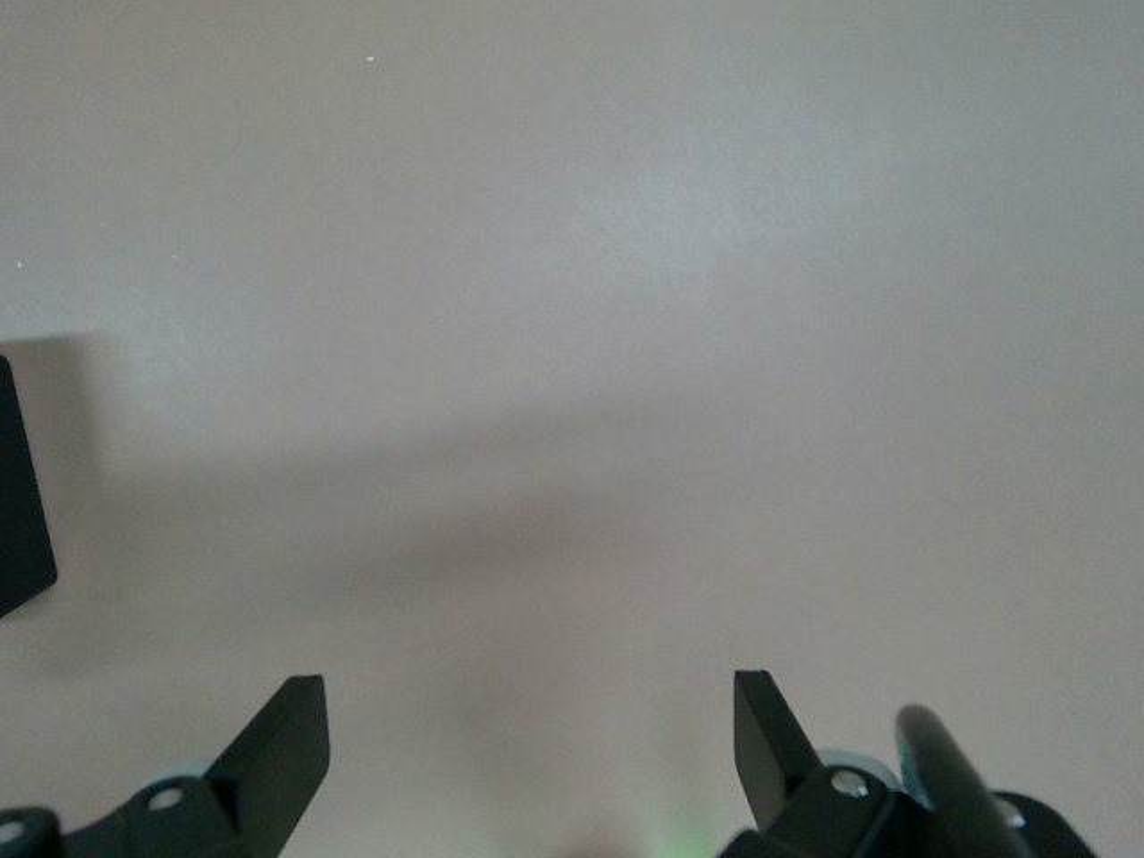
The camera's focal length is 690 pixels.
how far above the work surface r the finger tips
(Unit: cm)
approx. 45.1 cm
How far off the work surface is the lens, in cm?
approx. 60.1 cm
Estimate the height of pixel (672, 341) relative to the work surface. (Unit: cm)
approx. 0.0 cm
